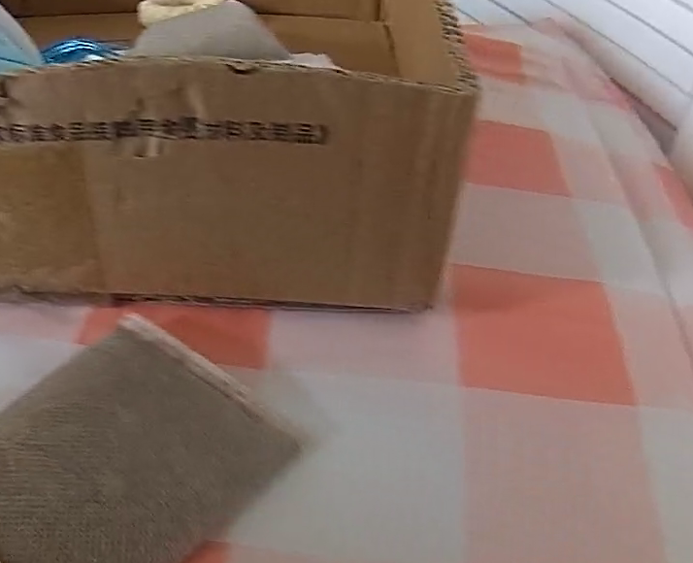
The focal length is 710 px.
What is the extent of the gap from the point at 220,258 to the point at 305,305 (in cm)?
3.2

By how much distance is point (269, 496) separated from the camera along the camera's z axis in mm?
173

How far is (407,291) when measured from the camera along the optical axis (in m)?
0.21

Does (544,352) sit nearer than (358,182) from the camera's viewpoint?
No

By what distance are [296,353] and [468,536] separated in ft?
0.24

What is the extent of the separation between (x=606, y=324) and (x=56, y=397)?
0.17 m

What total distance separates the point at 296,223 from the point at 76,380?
0.242 ft

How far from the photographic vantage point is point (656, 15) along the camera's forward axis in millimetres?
405

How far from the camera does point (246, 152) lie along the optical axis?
7.18 inches

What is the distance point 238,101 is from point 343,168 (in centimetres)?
3.2

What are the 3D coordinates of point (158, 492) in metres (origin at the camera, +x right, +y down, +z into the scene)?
(-0.045, 0.050, 0.164)

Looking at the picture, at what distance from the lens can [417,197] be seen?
19.2 centimetres

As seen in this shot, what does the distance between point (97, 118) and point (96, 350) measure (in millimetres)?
67

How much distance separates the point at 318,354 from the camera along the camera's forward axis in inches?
8.28

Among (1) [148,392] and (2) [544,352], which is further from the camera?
(2) [544,352]

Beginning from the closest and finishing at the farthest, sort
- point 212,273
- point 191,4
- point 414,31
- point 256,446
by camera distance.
point 256,446 → point 212,273 → point 414,31 → point 191,4

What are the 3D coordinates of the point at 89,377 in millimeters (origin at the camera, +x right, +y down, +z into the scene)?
(-70, 25, 187)

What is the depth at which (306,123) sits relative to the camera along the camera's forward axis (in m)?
0.18

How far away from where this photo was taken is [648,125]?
431 millimetres

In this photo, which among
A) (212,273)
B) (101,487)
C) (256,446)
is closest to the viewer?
(101,487)

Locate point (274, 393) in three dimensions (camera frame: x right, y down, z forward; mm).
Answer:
(-20, 31, 198)

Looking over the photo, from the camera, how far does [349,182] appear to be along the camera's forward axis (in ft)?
0.62

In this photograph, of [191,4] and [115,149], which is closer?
[115,149]
